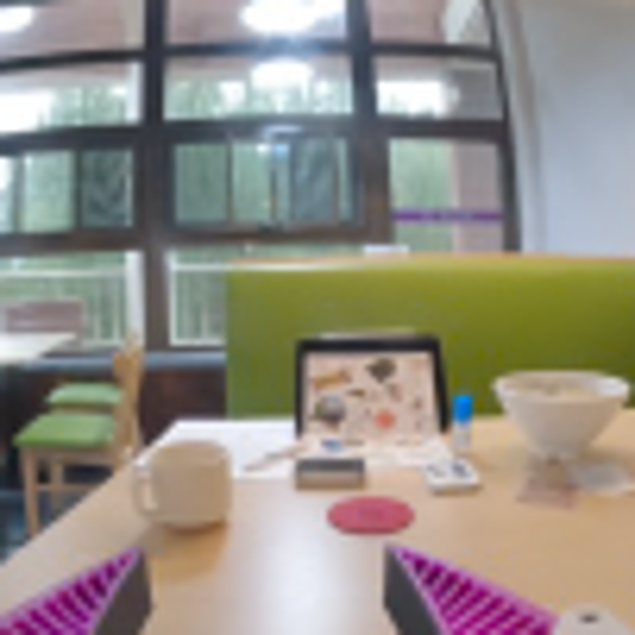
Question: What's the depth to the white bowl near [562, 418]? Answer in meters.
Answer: 0.635 meters

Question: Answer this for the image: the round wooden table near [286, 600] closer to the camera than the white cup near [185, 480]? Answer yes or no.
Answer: yes

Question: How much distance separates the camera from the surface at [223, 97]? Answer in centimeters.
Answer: 325.1 centimeters

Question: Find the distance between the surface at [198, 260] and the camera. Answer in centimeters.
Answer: 333.1 centimeters

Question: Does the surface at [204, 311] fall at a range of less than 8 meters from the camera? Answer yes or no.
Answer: yes

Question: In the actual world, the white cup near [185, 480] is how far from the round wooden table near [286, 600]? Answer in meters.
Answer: 0.163 meters

